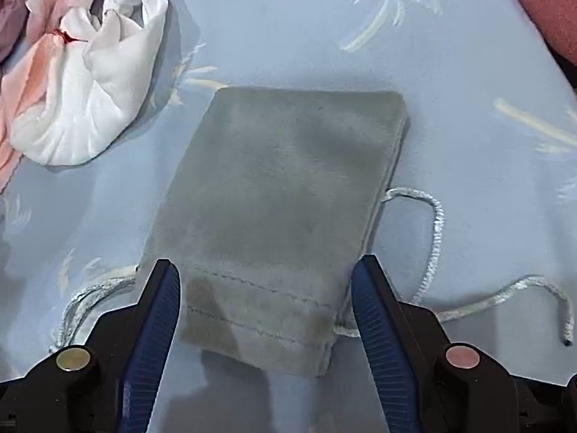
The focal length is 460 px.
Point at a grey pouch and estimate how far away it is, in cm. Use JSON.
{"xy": [285, 197], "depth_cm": 14.1}
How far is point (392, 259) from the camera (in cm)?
13.4
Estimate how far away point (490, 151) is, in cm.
13.7
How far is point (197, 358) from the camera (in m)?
0.140
